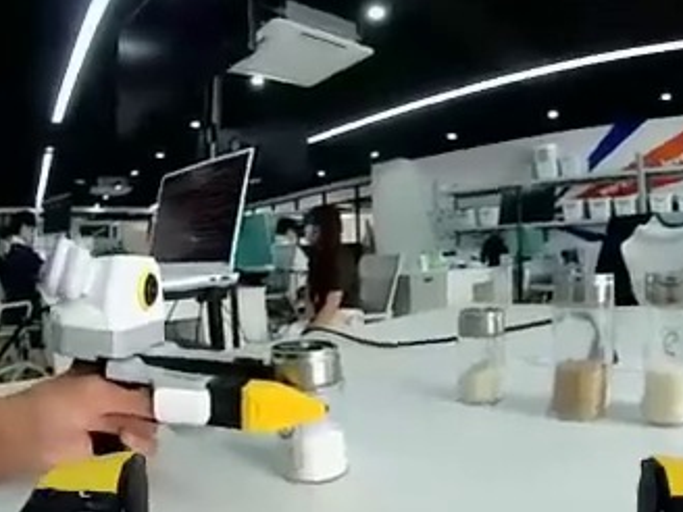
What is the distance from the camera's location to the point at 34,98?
384.9 centimetres

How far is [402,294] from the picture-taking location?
149.00 inches

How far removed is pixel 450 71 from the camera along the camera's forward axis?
418.6cm

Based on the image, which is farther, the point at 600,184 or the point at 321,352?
the point at 600,184

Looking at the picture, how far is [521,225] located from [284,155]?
97.90 inches

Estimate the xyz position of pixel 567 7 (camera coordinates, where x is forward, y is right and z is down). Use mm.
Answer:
(2793, 1751, -2039)

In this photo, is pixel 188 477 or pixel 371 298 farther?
pixel 371 298

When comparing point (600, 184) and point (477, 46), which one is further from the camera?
point (600, 184)

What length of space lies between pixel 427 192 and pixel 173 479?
5905 mm

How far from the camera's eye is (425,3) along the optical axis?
9.967 feet

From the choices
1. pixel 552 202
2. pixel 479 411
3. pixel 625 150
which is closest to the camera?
pixel 479 411

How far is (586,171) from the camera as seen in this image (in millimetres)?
4634

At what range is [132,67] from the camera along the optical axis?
37.68 inches

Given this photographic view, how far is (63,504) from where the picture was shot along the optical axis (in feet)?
0.25

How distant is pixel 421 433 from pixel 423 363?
24.4 centimetres

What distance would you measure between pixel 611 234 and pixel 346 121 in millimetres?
4225

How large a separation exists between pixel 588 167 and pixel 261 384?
544.7 centimetres

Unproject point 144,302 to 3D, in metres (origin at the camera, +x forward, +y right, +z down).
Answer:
(0.261, -0.127, 0.029)

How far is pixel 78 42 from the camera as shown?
2525 millimetres

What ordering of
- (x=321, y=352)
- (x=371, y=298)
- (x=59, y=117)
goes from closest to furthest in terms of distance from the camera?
(x=321, y=352) → (x=371, y=298) → (x=59, y=117)

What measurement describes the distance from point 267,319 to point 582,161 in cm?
428.9

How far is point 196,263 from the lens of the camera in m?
0.83

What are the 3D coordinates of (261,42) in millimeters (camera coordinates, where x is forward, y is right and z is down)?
(2945, -622, -1564)
